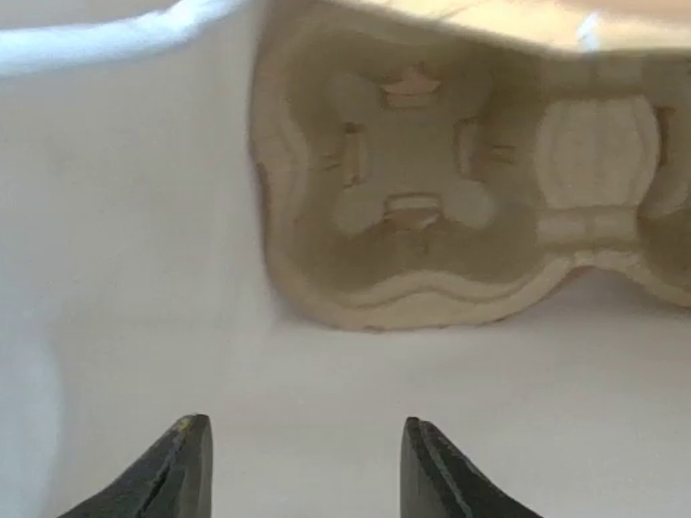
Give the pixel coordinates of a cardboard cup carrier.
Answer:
[598, 181]

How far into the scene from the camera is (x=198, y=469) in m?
0.12

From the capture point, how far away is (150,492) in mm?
104

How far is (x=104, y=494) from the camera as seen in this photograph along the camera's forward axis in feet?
0.34

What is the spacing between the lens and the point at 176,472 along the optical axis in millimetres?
112

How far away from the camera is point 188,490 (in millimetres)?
114
